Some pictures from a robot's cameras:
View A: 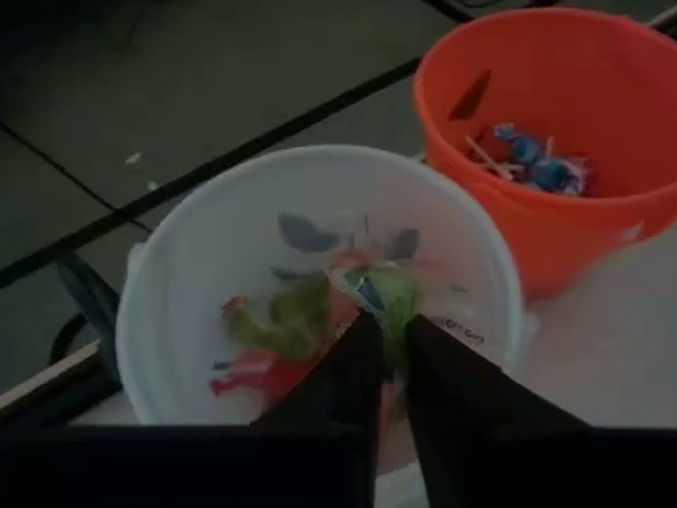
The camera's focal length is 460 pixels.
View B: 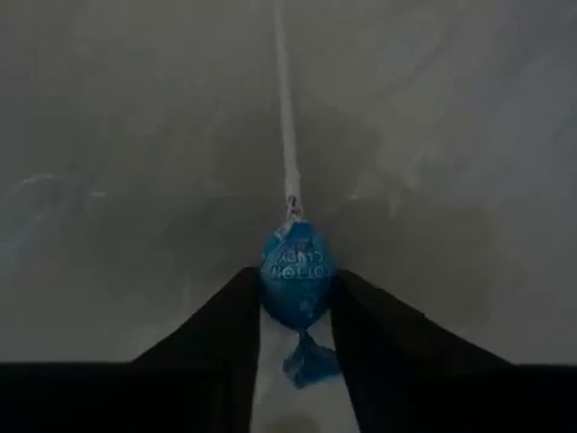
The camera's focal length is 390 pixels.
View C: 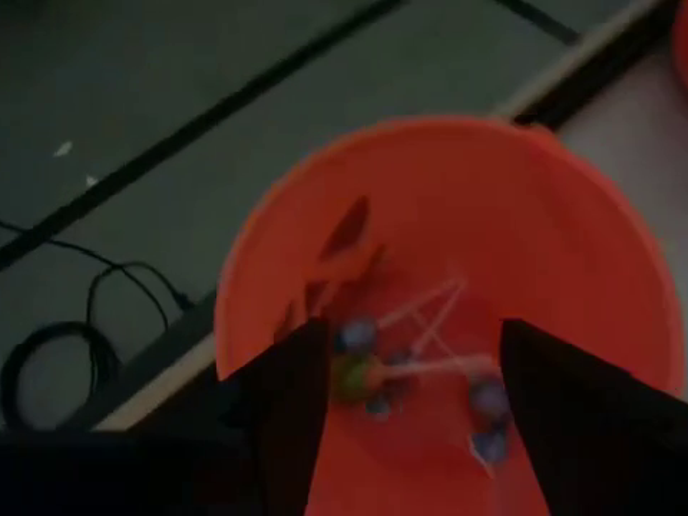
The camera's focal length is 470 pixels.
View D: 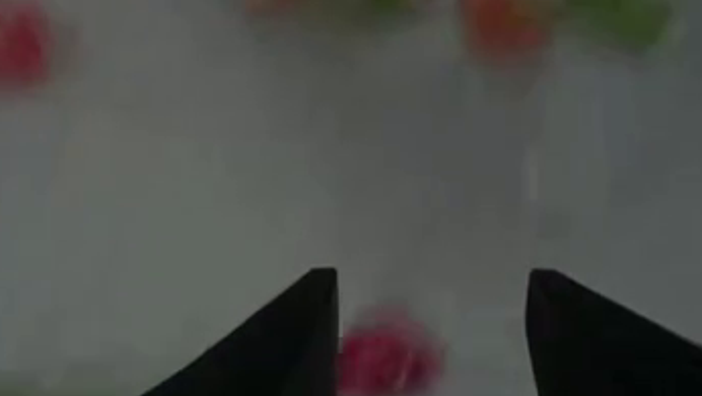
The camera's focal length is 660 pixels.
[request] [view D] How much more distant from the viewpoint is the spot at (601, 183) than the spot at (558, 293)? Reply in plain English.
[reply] Roughly 4.4 in.
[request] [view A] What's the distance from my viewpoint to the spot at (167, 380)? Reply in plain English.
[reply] The depth is 7.0 in.
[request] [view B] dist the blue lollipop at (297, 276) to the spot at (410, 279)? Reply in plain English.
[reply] Roughly 1.4 in in a straight line.
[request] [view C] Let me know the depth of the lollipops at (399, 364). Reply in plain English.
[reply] The depth is 9.4 in.
